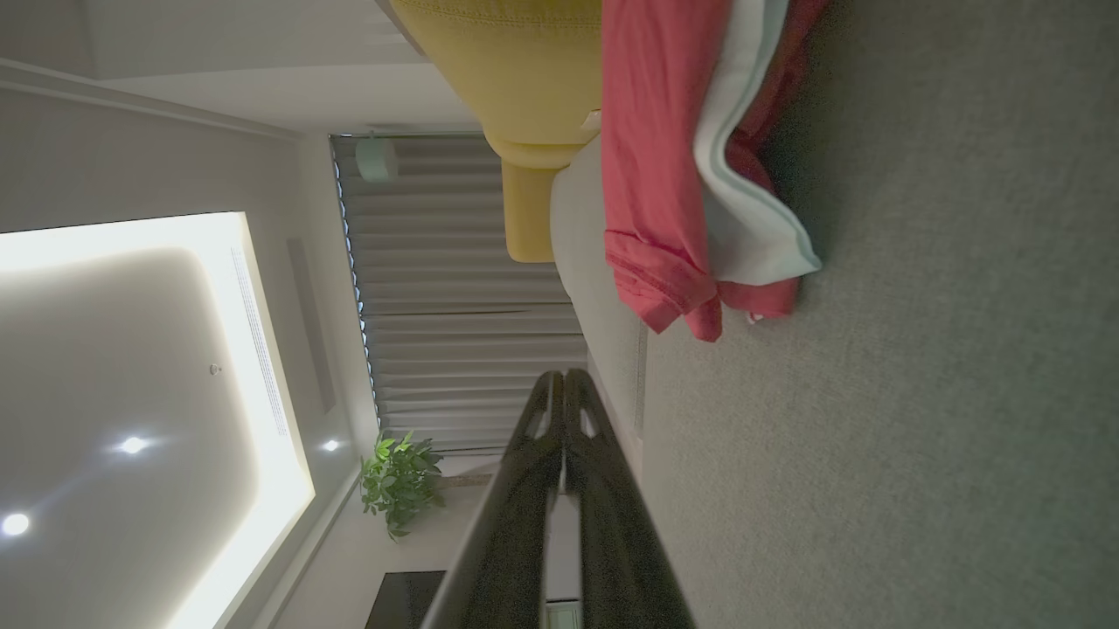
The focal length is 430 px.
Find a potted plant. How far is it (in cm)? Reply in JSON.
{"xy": [402, 474], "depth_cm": 353.9}
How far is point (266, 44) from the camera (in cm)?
154.4
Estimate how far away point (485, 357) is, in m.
4.127
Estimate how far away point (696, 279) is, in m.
0.181
